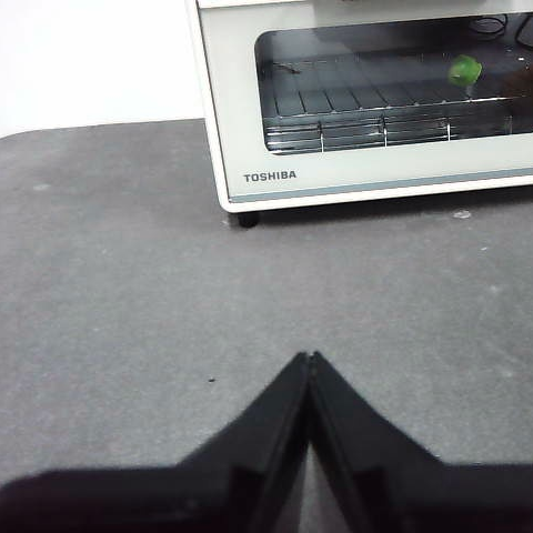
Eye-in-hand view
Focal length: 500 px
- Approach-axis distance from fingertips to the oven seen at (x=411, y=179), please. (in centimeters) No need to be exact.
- 31 centimeters
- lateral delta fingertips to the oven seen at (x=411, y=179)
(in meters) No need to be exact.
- Right 0.08 meters
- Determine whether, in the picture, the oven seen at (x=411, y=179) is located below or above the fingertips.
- Above
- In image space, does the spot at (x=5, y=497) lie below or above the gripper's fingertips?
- Below
